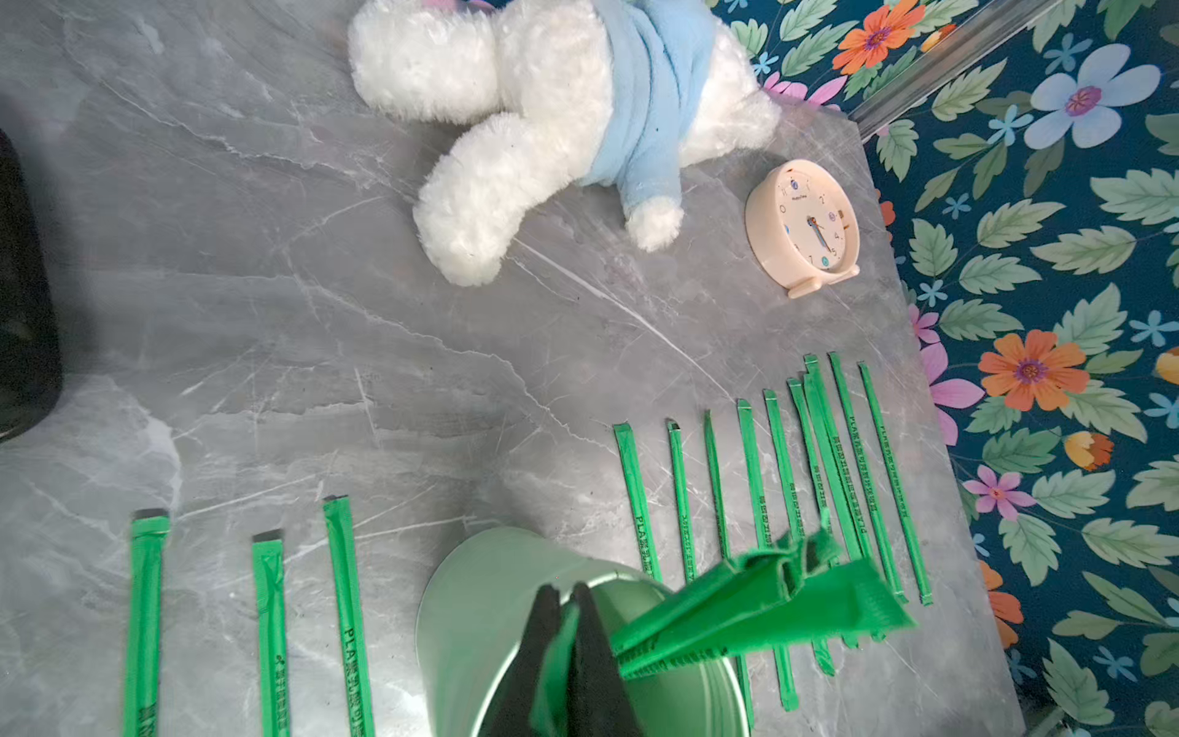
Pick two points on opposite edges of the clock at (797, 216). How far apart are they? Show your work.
Real size: about 12.1 cm
Edges: (778, 167), (824, 284)
Size in the image = sqrt((824 - 778)^2 + (284 - 167)^2) = 126 px
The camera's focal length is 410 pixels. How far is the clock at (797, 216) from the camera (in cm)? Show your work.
Depth = focal length * real size / size in the image = 410 * 12.1 / 126 = 39.4 cm
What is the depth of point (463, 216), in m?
0.251
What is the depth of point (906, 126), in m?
0.567
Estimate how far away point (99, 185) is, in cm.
22.9
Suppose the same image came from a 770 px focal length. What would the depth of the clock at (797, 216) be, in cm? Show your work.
Depth = focal length * real size / size in the image = 770 * 12.1 / 126 = 73.9 cm
